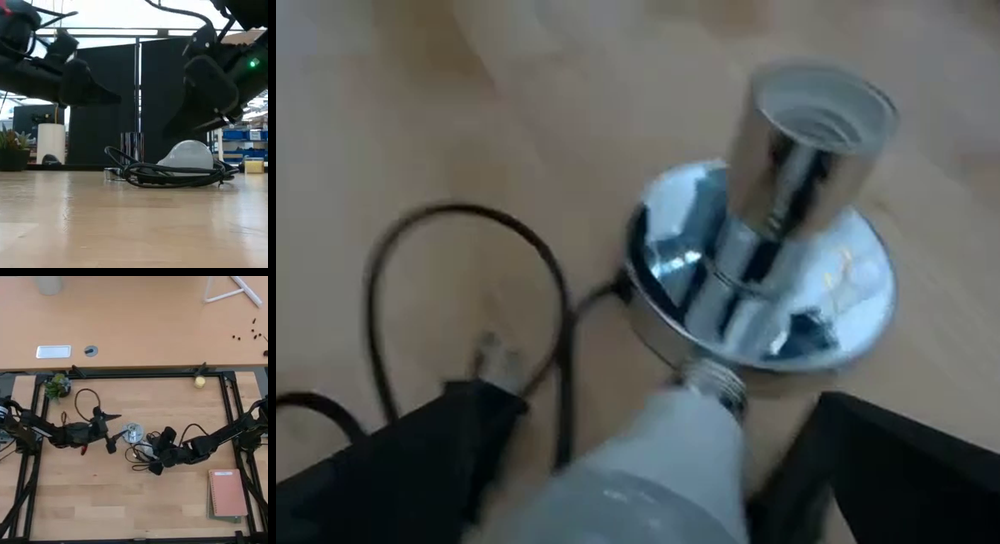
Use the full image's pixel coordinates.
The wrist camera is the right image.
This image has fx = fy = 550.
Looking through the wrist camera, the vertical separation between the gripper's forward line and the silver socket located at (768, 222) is 21 mm up.
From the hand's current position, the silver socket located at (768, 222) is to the right.
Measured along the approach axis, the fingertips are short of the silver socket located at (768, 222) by 72 mm.
